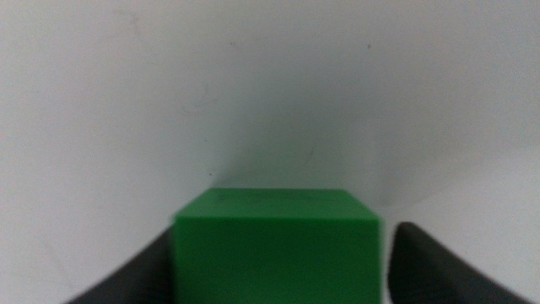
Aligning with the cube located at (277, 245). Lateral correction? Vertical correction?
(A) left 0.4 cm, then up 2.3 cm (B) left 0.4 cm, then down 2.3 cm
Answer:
(A) left 0.4 cm, then up 2.3 cm
